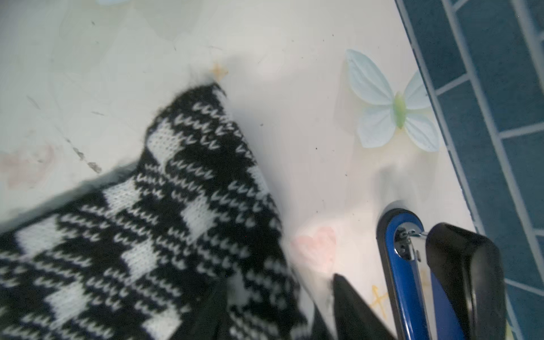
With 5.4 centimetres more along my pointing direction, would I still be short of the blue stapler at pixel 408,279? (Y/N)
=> N
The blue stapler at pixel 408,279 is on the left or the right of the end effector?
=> right
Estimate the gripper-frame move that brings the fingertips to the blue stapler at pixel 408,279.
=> right 11.0 centimetres, then down 5.3 centimetres, then forward 4.1 centimetres
